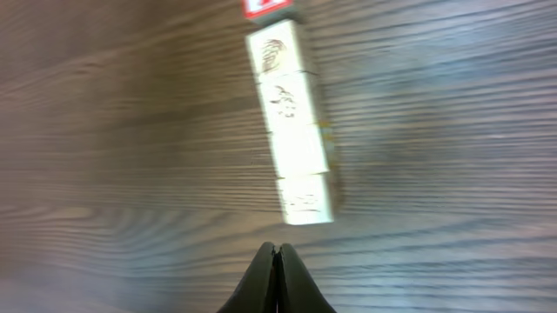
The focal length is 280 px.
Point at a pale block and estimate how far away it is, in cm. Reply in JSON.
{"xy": [297, 143], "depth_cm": 17.0}
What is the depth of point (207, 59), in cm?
22.3
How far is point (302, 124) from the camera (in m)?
0.167
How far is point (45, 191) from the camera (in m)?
0.354
